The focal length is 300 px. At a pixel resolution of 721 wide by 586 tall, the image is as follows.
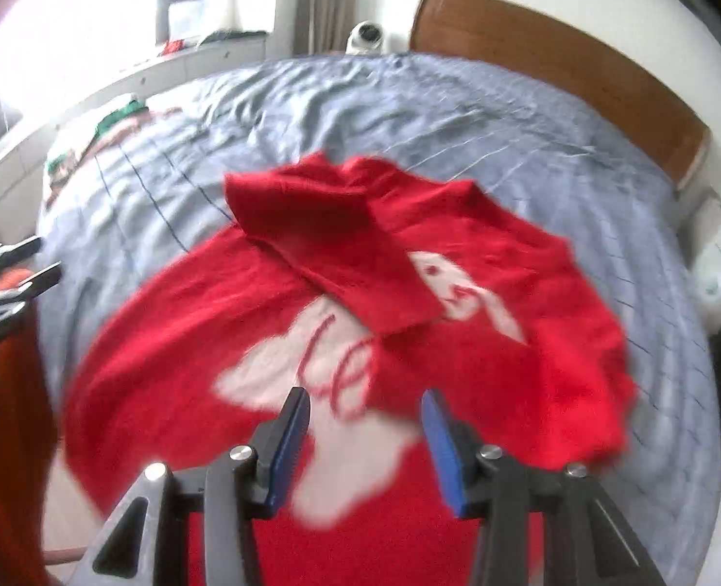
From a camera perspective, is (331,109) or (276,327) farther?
(331,109)

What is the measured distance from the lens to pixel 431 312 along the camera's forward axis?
0.210 meters

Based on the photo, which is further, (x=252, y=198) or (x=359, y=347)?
(x=252, y=198)

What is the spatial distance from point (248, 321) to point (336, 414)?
8.6 cm

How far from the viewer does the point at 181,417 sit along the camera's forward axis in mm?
146

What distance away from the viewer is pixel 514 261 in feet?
0.866

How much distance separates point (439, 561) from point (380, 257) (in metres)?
0.216

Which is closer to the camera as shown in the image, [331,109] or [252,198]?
[252,198]

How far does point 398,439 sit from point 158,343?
173 mm

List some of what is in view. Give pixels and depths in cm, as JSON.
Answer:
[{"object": "bed", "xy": [457, 129], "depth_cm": 50.1}]

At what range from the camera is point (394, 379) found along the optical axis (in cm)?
17.8

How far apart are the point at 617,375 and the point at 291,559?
28.4 cm

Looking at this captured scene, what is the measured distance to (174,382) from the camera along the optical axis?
0.518ft

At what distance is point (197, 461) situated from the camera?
0.134 meters

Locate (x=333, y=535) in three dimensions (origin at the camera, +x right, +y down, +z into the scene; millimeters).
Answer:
(-15, 126, 118)

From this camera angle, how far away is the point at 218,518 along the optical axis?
4.5 cm

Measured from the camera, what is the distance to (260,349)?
0.595 feet

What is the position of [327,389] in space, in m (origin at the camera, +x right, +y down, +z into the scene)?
(-0.020, 0.057, 0.171)
